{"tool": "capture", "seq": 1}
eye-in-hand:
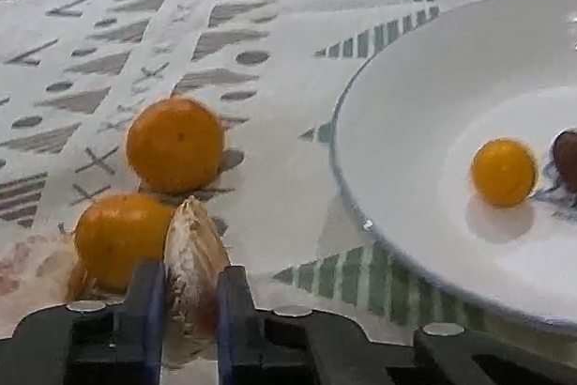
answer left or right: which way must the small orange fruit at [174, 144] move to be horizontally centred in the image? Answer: right
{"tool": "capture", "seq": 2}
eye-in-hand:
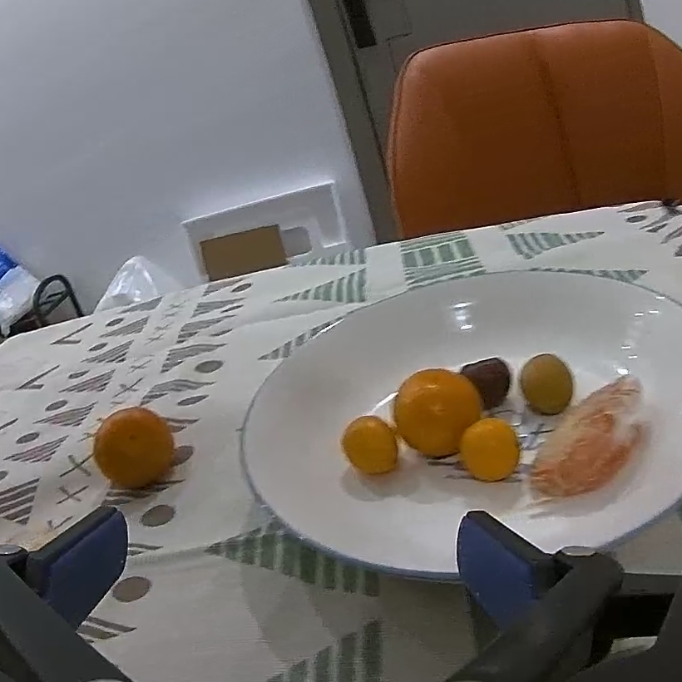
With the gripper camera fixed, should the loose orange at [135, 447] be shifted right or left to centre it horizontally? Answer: right
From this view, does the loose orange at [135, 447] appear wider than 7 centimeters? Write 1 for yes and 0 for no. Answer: 0
